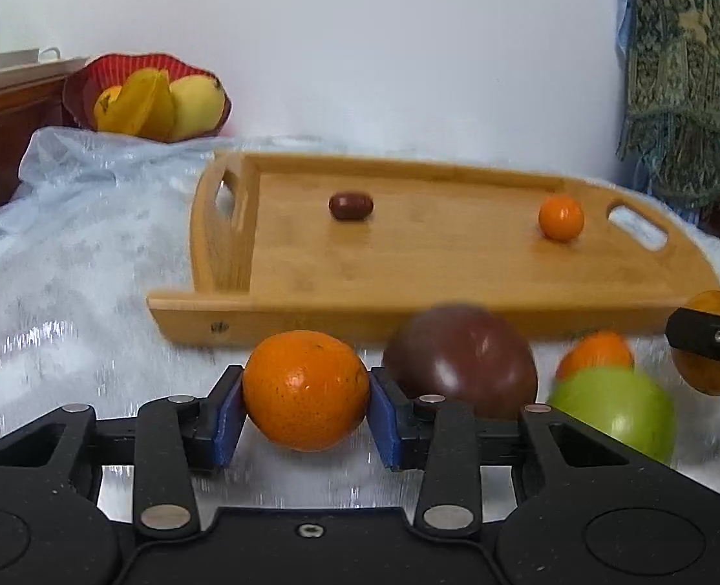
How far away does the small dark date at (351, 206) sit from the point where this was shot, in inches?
approx. 13.0 in
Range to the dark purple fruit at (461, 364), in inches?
approx. 6.7 in
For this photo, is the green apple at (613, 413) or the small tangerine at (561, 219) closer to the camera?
the green apple
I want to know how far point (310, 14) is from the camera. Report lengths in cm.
approx. 64.0 cm
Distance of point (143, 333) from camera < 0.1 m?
no
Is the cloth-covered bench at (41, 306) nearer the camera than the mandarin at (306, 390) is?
no
